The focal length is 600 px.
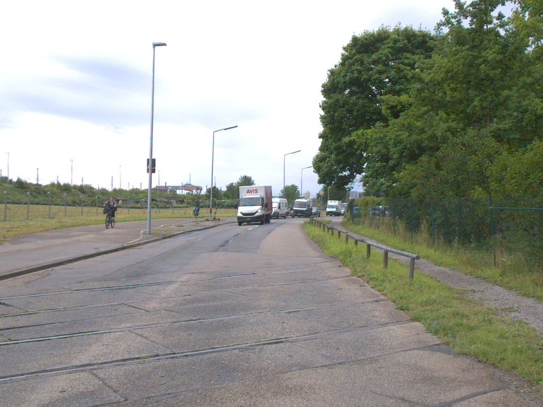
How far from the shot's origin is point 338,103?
42.2 meters

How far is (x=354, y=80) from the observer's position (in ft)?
135

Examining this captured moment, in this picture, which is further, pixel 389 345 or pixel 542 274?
pixel 542 274

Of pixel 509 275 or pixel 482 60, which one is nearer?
pixel 509 275

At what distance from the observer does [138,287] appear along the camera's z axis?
11157 millimetres

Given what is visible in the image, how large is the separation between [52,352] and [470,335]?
4.56m

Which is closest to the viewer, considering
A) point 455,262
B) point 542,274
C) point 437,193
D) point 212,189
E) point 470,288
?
point 470,288

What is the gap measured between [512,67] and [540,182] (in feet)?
41.8

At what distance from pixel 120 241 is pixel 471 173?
13.0 meters

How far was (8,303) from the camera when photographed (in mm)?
9183

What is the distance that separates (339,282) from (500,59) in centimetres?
1800

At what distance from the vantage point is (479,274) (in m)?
13.6

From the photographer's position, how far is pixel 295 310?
877cm

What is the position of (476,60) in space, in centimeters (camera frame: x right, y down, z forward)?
(850, -567, 2477)

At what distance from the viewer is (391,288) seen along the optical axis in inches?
414

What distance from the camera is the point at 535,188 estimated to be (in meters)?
14.4

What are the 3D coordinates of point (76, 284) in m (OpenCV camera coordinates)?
(-3.67, 1.46, 11.43)

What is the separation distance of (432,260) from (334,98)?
26.3 metres

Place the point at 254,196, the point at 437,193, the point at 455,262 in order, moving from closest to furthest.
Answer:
the point at 455,262 → the point at 437,193 → the point at 254,196

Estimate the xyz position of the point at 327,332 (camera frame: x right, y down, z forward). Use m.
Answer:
(0.68, 1.48, 7.25)

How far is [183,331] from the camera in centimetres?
718

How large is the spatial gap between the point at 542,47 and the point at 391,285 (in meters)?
7.02

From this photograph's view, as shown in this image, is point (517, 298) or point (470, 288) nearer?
point (517, 298)
